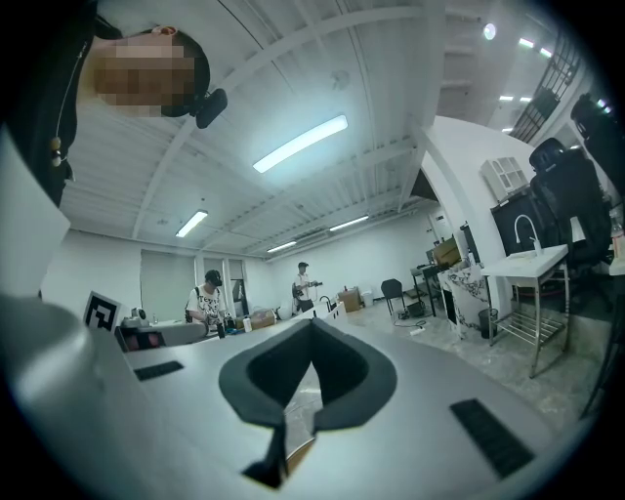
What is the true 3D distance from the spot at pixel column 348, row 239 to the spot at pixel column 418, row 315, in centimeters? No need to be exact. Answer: 299
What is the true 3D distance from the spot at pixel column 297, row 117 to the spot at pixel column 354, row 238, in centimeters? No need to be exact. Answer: 379
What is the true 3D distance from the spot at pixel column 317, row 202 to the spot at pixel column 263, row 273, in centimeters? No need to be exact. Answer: 320
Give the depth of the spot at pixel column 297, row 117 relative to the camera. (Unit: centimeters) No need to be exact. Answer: 134
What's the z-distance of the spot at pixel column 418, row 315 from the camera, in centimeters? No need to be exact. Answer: 217
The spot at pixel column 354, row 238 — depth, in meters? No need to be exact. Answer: 4.59
